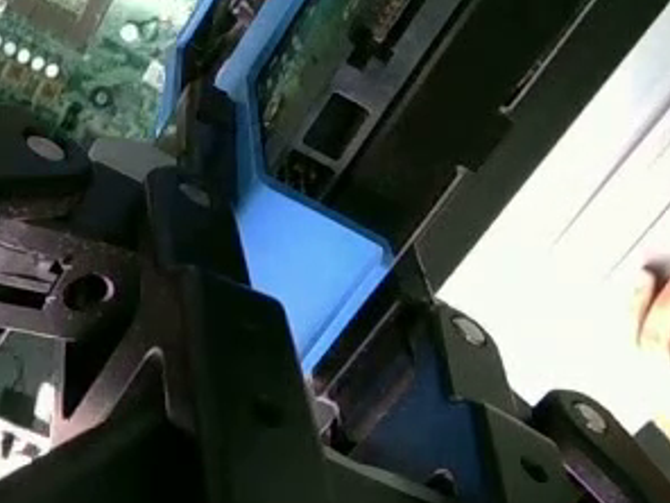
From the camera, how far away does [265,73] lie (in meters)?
0.159

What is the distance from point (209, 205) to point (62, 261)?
0.021m

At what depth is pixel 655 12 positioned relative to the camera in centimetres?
27.5

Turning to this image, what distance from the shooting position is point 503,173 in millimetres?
297

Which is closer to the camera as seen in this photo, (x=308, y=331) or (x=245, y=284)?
(x=245, y=284)

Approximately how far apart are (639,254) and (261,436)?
1.585 ft

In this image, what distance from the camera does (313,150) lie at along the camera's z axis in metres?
0.136

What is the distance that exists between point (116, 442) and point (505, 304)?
473mm

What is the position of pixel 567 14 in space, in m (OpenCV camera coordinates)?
(0.031, -0.032, 0.124)

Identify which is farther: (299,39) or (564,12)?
(299,39)

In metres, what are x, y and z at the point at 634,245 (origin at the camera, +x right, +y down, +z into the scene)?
(0.167, -0.003, 0.527)

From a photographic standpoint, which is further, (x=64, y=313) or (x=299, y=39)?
(x=299, y=39)

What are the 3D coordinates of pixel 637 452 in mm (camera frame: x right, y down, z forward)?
(40, 27, 126)

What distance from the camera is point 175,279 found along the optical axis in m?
0.096

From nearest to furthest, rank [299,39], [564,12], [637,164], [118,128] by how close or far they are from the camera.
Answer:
1. [564,12]
2. [299,39]
3. [118,128]
4. [637,164]

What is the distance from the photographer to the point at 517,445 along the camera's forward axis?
10.3 cm

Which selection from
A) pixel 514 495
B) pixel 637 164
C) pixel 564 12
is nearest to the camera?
pixel 514 495

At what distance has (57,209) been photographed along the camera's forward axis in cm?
10.3

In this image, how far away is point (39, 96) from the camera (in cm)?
42.6

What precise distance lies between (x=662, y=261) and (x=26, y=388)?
36.1cm

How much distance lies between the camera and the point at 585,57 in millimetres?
280

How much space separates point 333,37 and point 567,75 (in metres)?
0.162

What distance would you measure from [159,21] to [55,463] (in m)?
0.372
